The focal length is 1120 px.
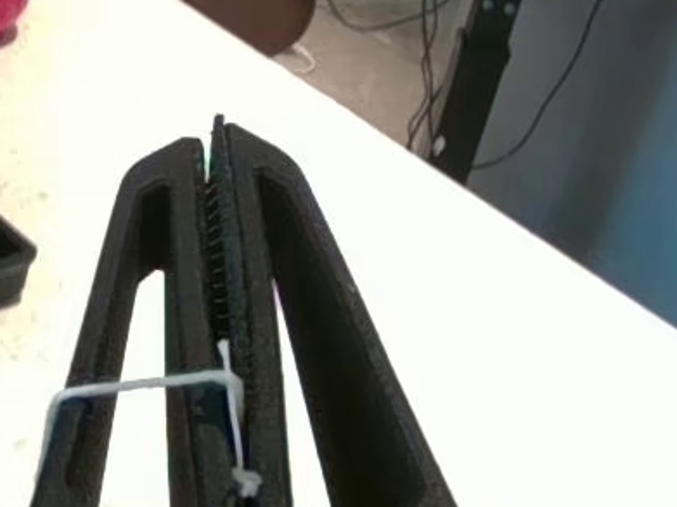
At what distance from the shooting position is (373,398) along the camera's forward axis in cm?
9.5

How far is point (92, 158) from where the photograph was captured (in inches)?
18.15

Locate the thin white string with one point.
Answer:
(141, 388)

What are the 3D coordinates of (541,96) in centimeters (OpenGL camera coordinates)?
(29.7, 24.2, -180.4)

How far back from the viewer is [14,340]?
35.0 cm

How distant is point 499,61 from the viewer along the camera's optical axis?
55.62 inches

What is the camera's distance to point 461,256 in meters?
0.45

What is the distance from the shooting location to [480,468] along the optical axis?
34.9cm

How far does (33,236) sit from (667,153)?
138.2cm

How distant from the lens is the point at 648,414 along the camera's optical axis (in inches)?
15.30

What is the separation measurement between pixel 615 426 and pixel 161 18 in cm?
33.9

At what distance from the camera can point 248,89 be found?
545mm

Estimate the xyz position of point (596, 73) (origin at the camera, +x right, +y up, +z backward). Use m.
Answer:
(0.360, 0.261, -1.717)
